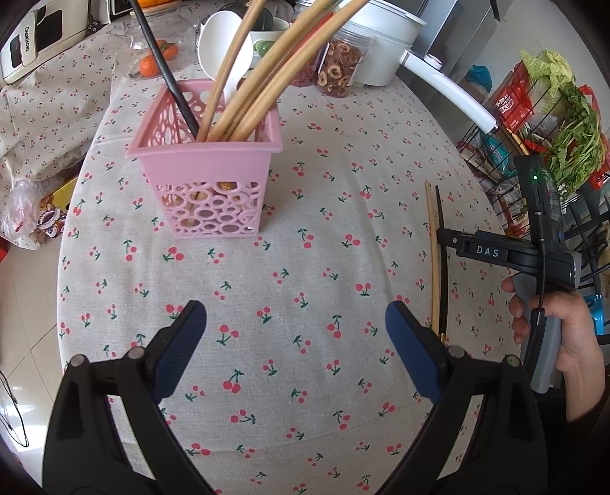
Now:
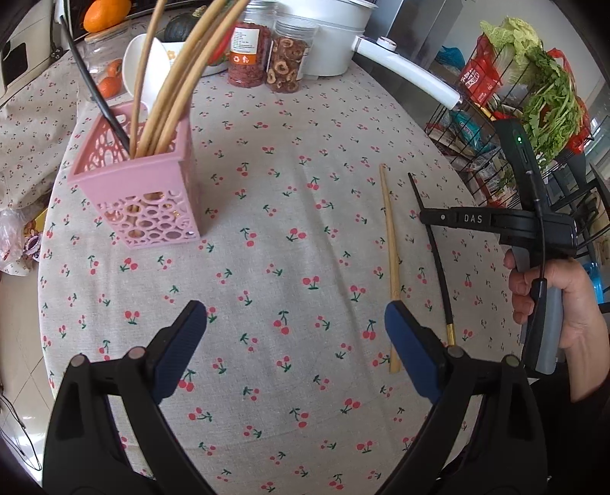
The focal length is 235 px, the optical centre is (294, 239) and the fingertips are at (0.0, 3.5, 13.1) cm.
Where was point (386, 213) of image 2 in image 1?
[429, 228]
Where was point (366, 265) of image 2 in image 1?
[411, 277]
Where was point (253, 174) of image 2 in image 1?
[309, 175]
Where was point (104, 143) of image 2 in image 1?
[166, 120]
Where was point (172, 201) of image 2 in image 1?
[244, 193]
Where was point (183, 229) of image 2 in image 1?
[244, 223]
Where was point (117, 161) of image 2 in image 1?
[176, 141]
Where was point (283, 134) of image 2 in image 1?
[336, 138]
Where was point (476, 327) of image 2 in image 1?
[494, 343]
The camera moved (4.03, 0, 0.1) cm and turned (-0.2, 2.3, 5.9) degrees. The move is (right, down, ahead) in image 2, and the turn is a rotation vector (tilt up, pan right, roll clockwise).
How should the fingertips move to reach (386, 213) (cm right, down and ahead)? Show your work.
In image 1: (429, 228)
Lens distortion: too large to triangulate
Depth ≈ 24.1 cm
Right of the camera ≈ 10.0 cm
Down from the camera ≈ -2.9 cm
From the fingertips = (right, down, depth) - fingertips = (10.0, -2.9, 24.1) - (0.0, 3.5, 13.1) = (10.0, -6.4, 11.0) cm
Between the fingers? no
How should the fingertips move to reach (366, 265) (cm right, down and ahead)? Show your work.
In image 1: (411, 277)
Lens distortion: too large to triangulate
Depth ≈ 20.8 cm
Right of the camera ≈ 6.6 cm
Down from the camera ≈ 2.4 cm
From the fingertips = (right, down, depth) - fingertips = (6.6, 2.4, 20.8) - (0.0, 3.5, 13.1) = (6.6, -1.1, 7.7) cm
Between the fingers? no
